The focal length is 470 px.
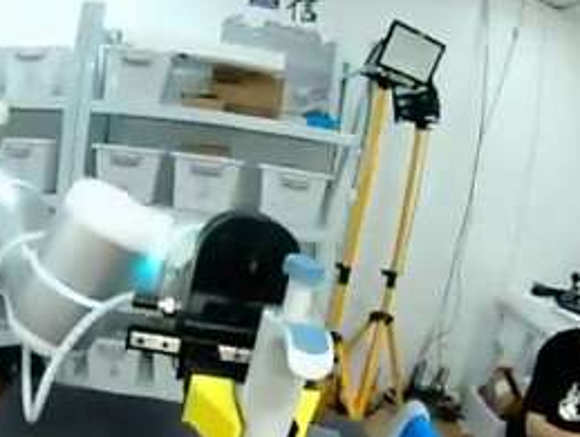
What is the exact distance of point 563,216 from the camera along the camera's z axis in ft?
9.024

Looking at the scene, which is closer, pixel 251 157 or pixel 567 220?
pixel 251 157

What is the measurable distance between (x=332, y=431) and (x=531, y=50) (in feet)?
9.102

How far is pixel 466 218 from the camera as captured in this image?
2.586 metres

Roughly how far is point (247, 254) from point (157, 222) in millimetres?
182

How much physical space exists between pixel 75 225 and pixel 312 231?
1.637 metres

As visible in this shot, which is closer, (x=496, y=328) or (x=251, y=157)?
(x=251, y=157)

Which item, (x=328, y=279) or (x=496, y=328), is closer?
(x=328, y=279)

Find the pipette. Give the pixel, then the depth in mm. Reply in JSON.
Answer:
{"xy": [249, 435], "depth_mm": 189}

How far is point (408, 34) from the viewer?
5.498 feet

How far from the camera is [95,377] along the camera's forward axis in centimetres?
193.5

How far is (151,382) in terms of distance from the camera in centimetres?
201.7

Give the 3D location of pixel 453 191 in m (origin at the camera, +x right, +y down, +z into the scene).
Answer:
(0.933, -0.176, 2.591)

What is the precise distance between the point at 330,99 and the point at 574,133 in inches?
66.76

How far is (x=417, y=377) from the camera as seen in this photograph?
2.691 m

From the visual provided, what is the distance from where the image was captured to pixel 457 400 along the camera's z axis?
2711mm

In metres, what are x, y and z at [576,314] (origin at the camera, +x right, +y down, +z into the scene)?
(1.428, 0.394, 1.984)

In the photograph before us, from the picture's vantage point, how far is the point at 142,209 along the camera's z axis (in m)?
0.430
